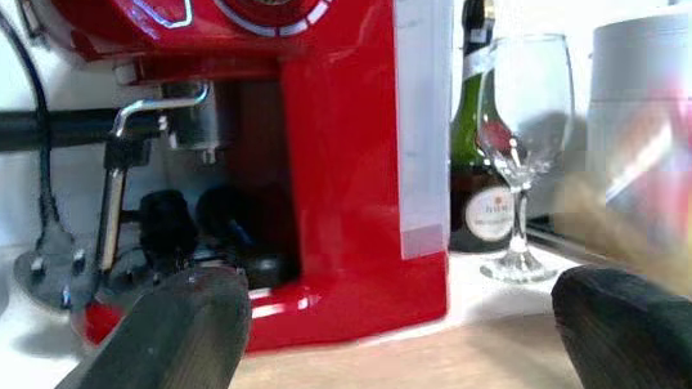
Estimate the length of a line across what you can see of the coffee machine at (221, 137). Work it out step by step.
Real size ≈ 24.4 cm
Endpoints: (53, 137), (445, 137)
Size in the image = 445 − 53 = 392 px
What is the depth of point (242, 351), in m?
0.098
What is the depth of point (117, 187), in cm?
27.9
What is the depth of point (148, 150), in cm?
27.9
